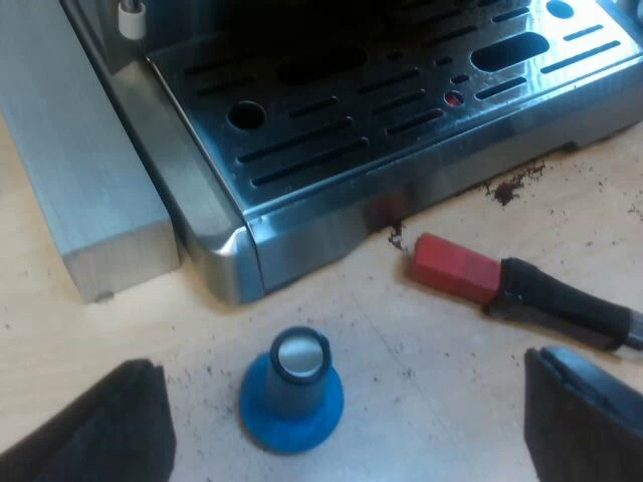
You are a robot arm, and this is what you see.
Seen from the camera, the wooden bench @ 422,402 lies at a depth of 309 millimeters.
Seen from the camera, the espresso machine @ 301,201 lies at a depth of 295 millimeters.
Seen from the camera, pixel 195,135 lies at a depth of 305 millimeters.
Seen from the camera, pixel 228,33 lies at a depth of 340 millimeters.
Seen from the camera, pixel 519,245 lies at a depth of 364 millimeters.
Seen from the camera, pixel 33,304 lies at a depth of 310 millimeters.
